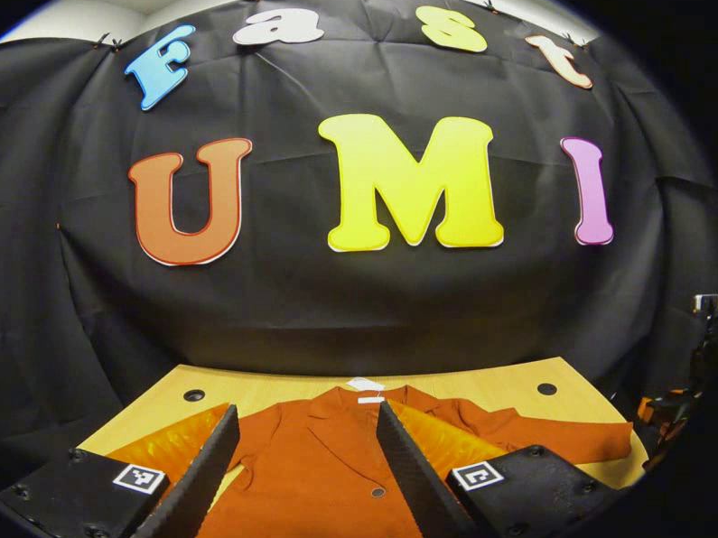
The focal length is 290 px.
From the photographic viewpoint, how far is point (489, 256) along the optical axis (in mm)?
547

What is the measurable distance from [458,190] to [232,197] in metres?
0.445

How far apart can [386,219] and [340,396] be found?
419 mm

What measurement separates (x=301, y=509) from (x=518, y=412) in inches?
18.35

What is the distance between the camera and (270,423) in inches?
17.86

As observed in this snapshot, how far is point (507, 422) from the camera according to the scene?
1.442 feet

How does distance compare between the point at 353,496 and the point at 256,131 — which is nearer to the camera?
the point at 353,496

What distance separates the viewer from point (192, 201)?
52.2 cm

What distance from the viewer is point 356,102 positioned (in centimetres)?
50.5

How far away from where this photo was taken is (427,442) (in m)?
0.099

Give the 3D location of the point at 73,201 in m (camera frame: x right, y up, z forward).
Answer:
(-0.732, 0.233, 0.459)

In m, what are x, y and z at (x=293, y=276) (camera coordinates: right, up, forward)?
(-0.125, -0.016, 0.548)

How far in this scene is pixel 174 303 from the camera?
1.814 feet

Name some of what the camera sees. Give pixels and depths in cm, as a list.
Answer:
- small white neck label (366,385): 60.8 cm
- square black-and-white marker tags (138,477): 4.5 cm
- rust-orange jacket (323,489): 29.3 cm

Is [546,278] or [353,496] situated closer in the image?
[353,496]

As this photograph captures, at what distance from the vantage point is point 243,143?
20.35 inches

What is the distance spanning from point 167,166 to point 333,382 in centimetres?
69.8
